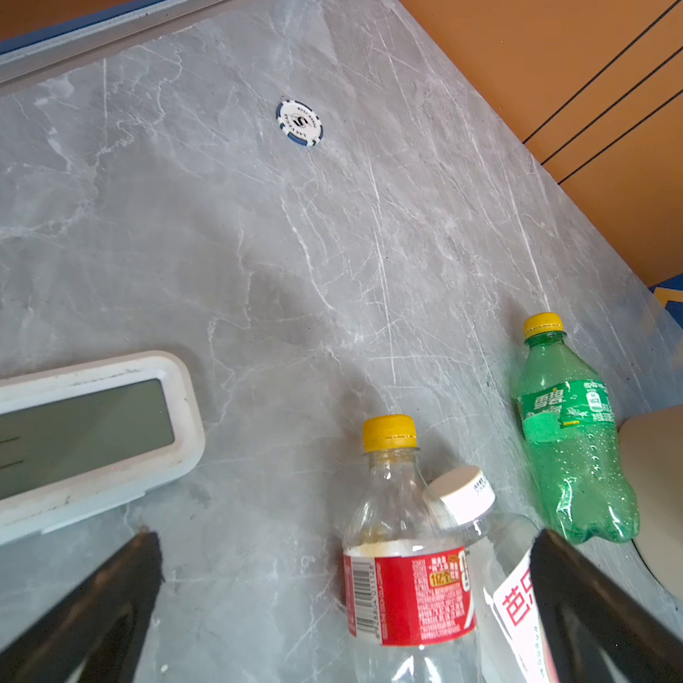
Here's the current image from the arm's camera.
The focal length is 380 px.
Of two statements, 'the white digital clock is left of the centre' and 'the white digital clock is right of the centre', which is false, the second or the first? The second
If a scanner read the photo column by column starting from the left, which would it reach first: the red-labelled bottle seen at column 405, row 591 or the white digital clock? The white digital clock
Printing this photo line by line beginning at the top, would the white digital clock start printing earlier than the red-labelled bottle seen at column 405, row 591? Yes
